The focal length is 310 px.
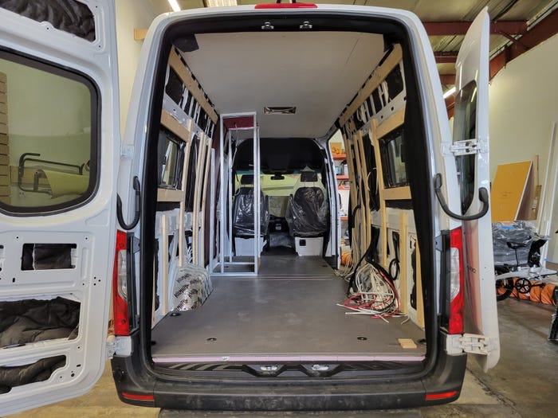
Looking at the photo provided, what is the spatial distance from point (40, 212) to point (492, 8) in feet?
26.1

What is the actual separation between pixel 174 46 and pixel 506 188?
710cm

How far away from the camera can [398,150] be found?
2574mm

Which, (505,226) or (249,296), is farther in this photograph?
(505,226)

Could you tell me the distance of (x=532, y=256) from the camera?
449cm

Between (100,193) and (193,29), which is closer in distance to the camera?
(100,193)

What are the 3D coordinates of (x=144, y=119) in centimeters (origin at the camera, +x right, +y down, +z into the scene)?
(-69, -46, 158)

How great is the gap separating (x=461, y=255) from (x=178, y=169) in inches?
86.2

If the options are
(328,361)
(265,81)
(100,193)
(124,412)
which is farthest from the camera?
(265,81)

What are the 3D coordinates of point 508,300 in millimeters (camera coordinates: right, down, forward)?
(3696, 1478, 4988)

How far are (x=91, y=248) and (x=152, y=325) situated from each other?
994mm

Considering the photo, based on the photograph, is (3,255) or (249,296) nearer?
(3,255)

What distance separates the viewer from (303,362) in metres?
1.62

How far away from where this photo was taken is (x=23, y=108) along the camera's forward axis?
4.53ft

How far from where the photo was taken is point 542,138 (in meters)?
5.91

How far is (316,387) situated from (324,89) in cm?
250

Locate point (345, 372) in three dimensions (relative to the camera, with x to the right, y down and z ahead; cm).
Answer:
(34, 84, 159)

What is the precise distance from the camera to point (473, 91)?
1.54 meters

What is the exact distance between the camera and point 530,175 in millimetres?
6043

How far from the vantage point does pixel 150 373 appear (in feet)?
4.98

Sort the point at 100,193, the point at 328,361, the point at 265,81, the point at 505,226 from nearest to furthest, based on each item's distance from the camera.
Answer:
the point at 100,193, the point at 328,361, the point at 265,81, the point at 505,226

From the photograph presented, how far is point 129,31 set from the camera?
3861mm

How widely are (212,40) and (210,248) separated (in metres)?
2.44
